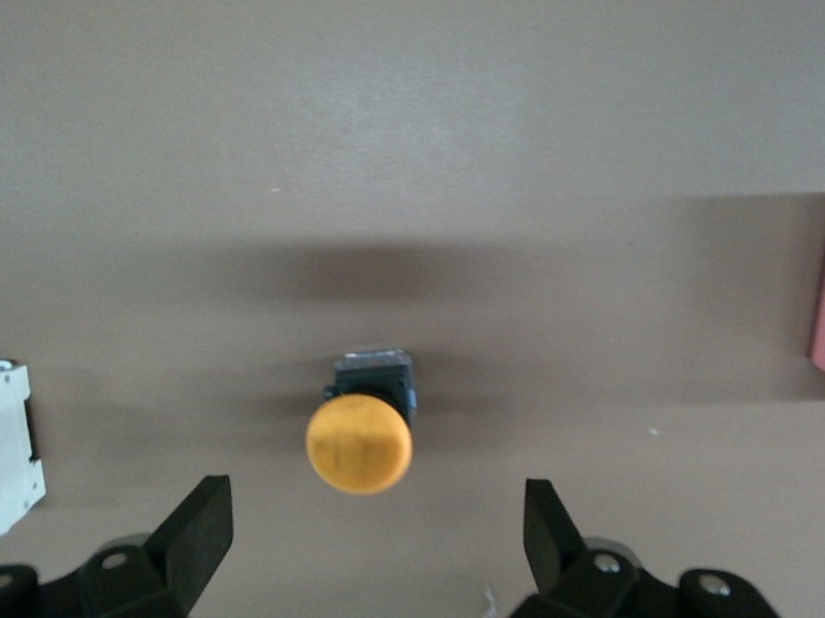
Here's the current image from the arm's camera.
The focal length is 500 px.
Measured from the fingertips, the yellow button at (x=359, y=440) is 1 inch away.
